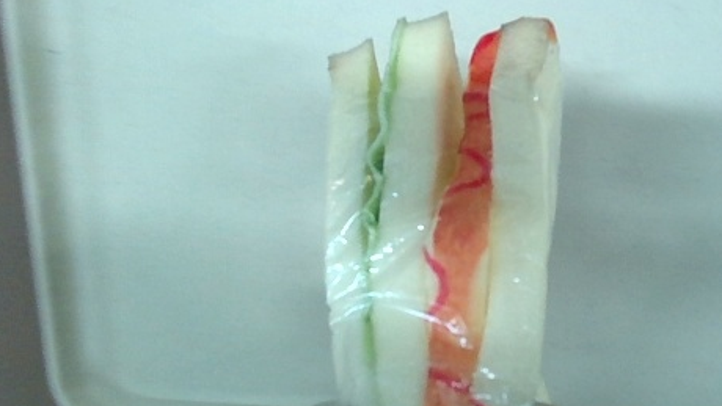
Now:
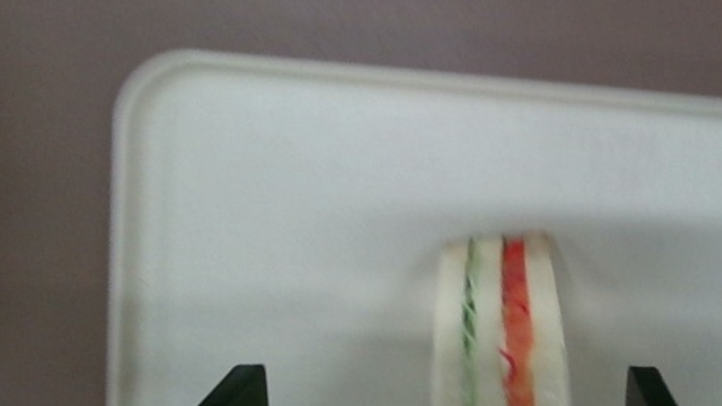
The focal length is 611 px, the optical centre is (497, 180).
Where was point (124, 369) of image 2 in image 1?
[51, 168]
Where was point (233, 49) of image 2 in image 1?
out of view
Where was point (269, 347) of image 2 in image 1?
[226, 142]
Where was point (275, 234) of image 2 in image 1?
out of view
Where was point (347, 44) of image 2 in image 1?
out of view
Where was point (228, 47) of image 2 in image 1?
out of view
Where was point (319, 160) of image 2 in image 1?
out of view
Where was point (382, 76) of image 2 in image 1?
out of view
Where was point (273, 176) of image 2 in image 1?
out of view
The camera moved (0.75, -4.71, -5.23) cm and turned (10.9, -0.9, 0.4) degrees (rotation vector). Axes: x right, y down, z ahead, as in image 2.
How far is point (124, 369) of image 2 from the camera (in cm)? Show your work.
In image 1: (51, 168)
Lens distortion: small
Corrected for the turn = (51, 168) rotated by (-10.9, 0.9, -0.4) degrees = (59, 288)
Disparity in y = 288 − 369 = -81 px
Pixels from centre = 288 − 180 = 108 px
Depth = (focal length × move down − pixels from centre × move ahead) / disparity = (611 × (-4.71) − 108 × (-5.23)) / (-81) = (-2877.81 − (-564.84)) / (-81) = -2312.97 / (-81) = 28.6 cm
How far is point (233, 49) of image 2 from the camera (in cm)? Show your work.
In image 1: out of view, so can't triangulate
Depth by eye ≈ 26.8 cm
